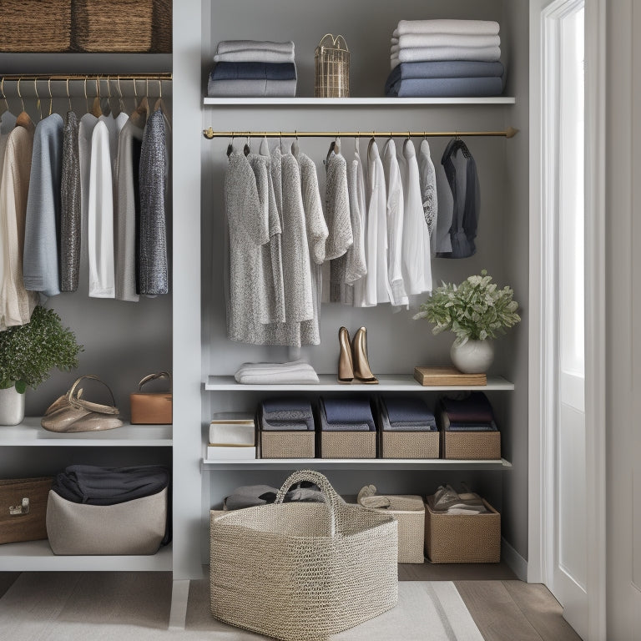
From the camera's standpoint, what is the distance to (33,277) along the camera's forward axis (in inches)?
105

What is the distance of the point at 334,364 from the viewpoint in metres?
3.28

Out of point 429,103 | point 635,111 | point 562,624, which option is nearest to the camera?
point 635,111

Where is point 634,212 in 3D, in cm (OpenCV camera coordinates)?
(89, -31, 208)

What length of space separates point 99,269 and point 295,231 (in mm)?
748

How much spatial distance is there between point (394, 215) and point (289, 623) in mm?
1555

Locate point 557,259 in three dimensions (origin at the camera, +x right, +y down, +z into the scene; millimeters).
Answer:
(885, -229, 2740)

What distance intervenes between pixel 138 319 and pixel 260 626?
1.45 metres

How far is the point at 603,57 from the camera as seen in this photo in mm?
2221

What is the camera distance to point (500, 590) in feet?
9.08

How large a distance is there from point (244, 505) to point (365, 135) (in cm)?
155

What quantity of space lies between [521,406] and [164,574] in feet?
5.23

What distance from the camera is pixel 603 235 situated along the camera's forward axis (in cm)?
223

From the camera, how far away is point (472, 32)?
2945 millimetres

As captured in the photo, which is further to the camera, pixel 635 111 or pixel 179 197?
pixel 179 197

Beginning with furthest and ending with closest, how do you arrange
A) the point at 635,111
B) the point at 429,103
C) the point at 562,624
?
1. the point at 429,103
2. the point at 562,624
3. the point at 635,111

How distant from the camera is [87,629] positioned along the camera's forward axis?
246 cm

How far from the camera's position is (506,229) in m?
3.20

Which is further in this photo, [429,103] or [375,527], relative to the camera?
[429,103]

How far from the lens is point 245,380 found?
2916mm

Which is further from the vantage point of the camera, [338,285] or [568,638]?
[338,285]

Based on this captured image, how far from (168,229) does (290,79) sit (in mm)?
776

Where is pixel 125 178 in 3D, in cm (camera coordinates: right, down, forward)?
(-73, -54, 276)
